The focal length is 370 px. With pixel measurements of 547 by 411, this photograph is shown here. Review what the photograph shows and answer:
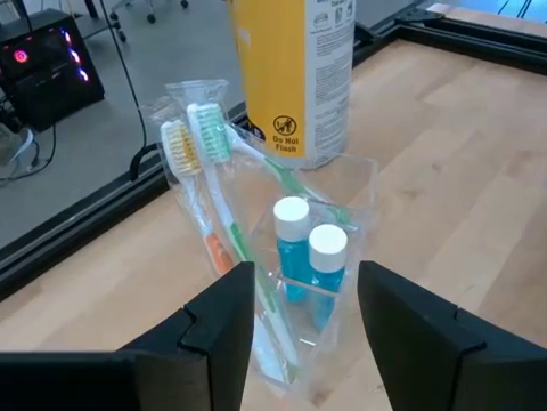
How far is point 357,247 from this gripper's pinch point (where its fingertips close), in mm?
217

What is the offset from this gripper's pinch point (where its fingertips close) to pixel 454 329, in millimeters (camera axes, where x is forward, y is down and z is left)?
(-44, 2, -23)

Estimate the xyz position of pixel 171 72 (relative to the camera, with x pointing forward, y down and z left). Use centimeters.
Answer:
(250.1, -90.1, 69.2)

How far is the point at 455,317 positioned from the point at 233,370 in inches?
1.79

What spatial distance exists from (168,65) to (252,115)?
2469 mm

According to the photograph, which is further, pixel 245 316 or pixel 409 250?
pixel 409 250

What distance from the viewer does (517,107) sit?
459 millimetres

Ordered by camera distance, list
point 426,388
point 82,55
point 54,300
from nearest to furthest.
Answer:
point 426,388 < point 54,300 < point 82,55

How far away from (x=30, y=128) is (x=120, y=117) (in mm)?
518

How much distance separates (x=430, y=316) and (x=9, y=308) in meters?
0.355

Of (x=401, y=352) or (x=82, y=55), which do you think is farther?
(x=82, y=55)

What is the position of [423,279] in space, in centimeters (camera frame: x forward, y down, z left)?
(30.0, 6.0, -12.2)

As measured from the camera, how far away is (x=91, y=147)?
1957mm

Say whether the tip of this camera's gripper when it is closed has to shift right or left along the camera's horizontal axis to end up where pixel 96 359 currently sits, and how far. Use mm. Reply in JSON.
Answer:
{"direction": "left", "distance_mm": 26}

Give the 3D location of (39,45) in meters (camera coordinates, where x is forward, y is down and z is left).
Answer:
(1.960, -0.860, 1.257)

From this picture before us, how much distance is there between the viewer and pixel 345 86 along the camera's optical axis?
0.355 m

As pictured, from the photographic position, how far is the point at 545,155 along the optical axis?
0.393 metres

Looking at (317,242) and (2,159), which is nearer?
(317,242)

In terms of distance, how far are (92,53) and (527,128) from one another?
311.3 cm

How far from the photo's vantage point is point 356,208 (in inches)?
14.03

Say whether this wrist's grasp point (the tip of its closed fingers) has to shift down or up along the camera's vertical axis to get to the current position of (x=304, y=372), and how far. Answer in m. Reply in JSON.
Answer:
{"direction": "down", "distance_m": 0.095}

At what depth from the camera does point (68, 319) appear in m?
0.297

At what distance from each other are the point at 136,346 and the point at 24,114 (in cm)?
251.0

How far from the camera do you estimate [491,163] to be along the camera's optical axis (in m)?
0.391

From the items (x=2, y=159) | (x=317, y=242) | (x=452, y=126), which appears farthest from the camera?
(x=2, y=159)

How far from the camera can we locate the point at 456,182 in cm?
37.5

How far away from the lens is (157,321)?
29.1 centimetres
